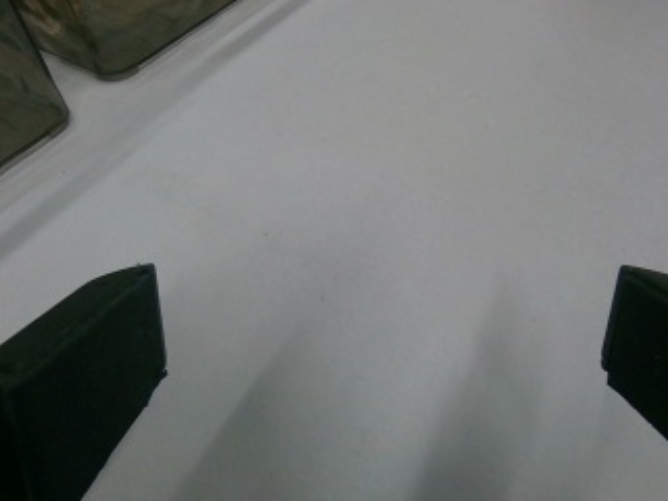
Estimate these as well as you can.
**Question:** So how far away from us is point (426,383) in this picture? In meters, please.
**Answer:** 0.13

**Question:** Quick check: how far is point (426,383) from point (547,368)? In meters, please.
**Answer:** 0.04

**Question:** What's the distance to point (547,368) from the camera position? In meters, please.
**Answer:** 0.13

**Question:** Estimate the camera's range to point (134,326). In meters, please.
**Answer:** 0.07

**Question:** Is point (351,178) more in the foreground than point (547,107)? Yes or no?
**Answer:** Yes.

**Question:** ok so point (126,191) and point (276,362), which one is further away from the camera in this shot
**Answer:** point (126,191)

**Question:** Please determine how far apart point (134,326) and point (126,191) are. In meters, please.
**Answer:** 0.11

